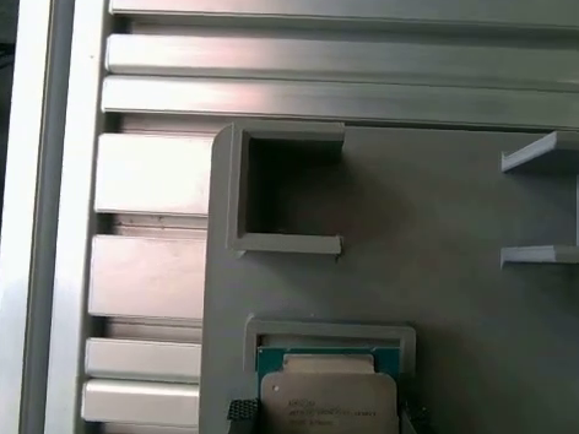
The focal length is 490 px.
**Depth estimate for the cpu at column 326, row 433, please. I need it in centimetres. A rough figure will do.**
I'd say 15 centimetres.

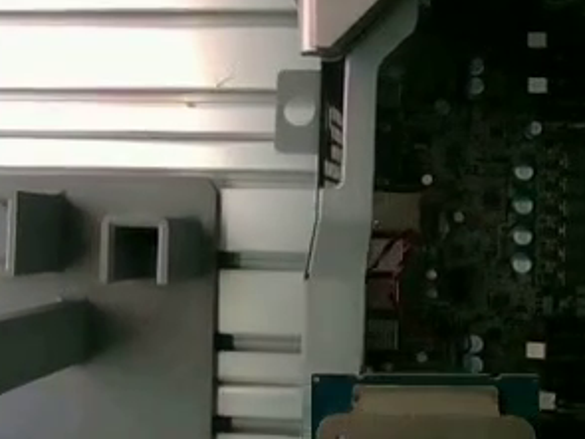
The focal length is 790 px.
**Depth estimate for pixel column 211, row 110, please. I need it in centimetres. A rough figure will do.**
I'd say 40 centimetres.

